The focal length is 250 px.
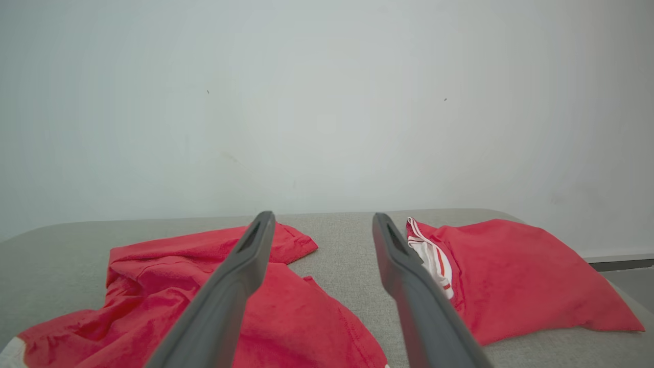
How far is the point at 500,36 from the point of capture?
20.45 inches

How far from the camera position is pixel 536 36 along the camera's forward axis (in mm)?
515

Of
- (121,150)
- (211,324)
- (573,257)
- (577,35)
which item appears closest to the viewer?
(211,324)

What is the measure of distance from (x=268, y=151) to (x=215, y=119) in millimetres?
147

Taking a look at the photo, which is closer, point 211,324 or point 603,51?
point 211,324

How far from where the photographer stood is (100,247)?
0.430 m

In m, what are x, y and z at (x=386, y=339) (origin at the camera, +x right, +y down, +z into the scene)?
(0.056, 0.143, 0.233)

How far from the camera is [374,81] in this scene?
565 millimetres

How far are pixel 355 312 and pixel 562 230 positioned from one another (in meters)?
0.755

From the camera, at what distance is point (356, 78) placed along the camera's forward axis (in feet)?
1.853

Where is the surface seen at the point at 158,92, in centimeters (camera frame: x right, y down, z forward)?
(-40.3, -22.3, 60.0)

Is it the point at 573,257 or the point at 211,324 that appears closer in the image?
the point at 211,324

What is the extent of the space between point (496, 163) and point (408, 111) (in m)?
0.260

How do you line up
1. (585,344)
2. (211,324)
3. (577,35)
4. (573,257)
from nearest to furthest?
(211,324)
(585,344)
(573,257)
(577,35)

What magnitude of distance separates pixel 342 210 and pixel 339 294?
41.0cm

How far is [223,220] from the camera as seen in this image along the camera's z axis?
48.9 cm

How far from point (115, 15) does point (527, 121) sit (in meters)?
0.967

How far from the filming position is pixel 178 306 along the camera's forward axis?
0.237 metres

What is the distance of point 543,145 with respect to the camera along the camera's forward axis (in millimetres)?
596

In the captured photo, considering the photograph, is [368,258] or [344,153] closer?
[368,258]

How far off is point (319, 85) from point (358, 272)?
0.428 meters

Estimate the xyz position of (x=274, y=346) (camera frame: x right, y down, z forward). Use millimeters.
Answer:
(-43, 135, 210)

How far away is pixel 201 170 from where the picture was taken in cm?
66.5
